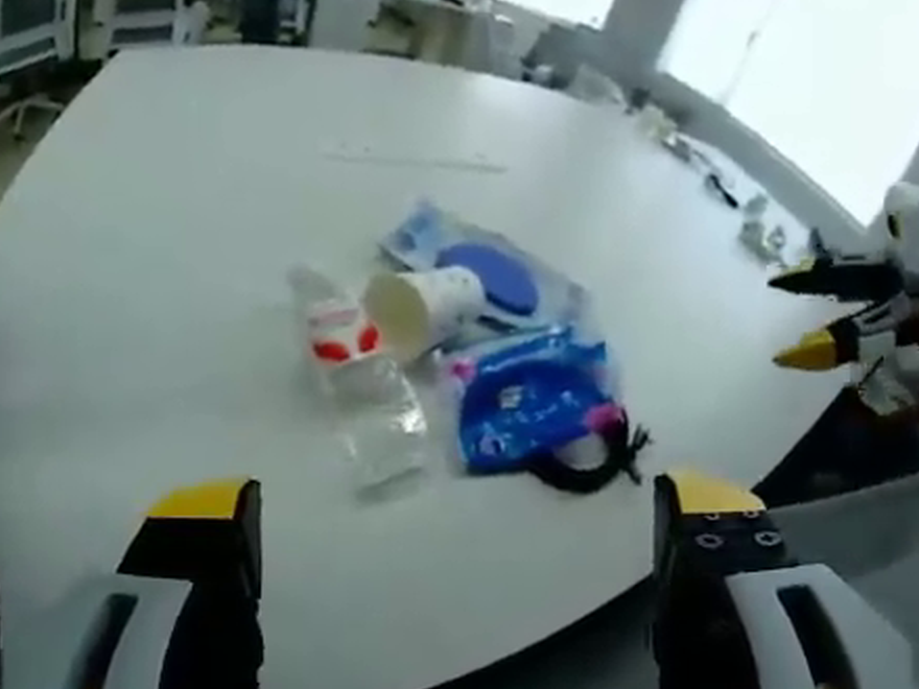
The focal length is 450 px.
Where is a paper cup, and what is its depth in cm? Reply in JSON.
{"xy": [420, 307], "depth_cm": 30.8}
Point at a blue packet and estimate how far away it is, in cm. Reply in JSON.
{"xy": [531, 391], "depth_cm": 32.7}
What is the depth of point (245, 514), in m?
0.09
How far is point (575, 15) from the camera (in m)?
2.94
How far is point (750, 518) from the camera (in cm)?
7.5
